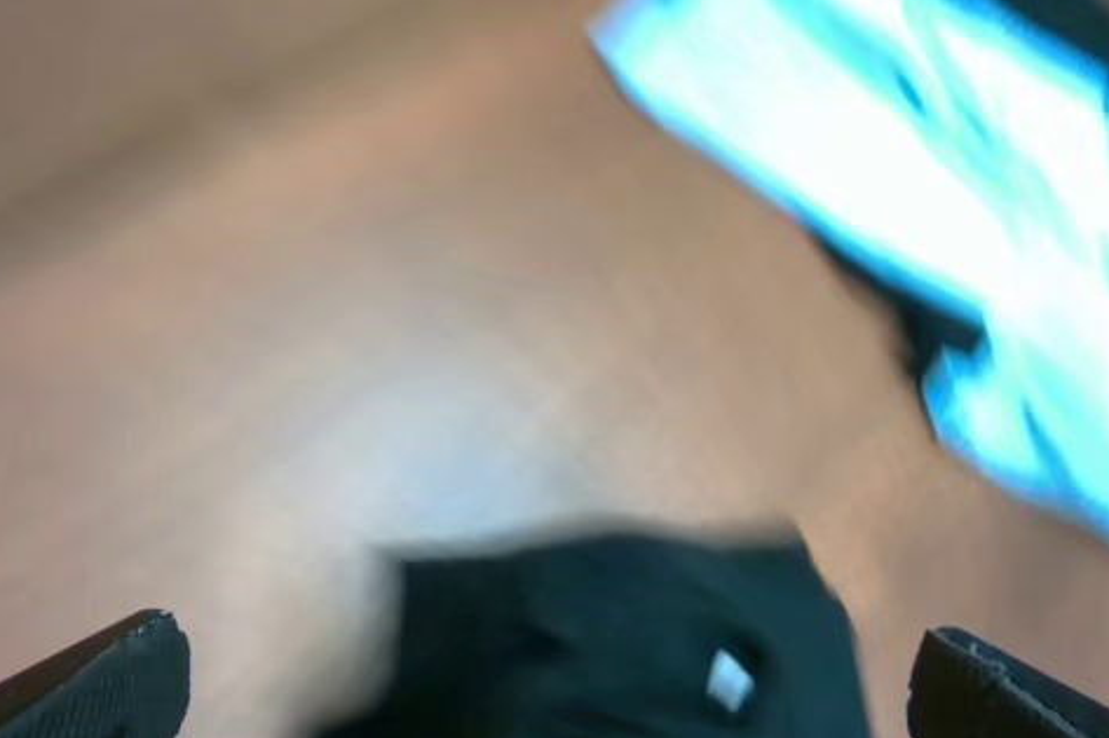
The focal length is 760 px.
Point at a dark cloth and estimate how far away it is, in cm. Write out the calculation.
Pixel: (547, 704)
Opposite edges: (395, 671), (854, 671)
Size in the image = 854 - 395 = 459 px
Physical size ≈ 23.2 cm
Distance = focal length · physical size / size in the image = 760 · 23.2 / 459 = 38.4 cm
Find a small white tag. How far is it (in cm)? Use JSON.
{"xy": [730, 685], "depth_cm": 36.4}
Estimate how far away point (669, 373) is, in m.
0.429
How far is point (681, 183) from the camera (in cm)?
46.4
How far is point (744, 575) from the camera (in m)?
0.391
